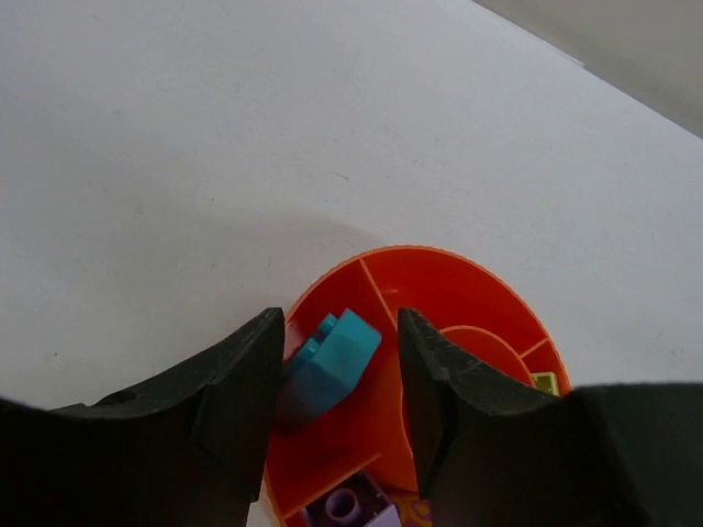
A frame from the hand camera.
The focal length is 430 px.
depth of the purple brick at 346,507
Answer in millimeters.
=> 160 millimeters
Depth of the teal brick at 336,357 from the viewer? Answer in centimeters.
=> 16 centimeters
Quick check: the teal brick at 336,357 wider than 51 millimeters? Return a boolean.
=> False
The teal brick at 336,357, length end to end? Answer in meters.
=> 0.05 meters
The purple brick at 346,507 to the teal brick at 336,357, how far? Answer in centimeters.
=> 6 centimeters
